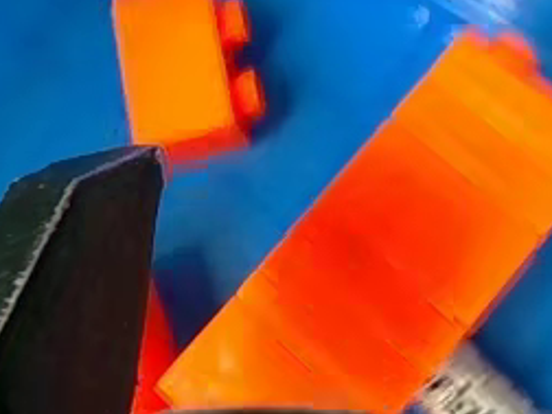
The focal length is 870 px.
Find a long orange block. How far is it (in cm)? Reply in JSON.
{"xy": [196, 108], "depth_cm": 15.4}
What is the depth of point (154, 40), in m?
0.157
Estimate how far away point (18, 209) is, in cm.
7.2
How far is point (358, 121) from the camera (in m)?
0.164
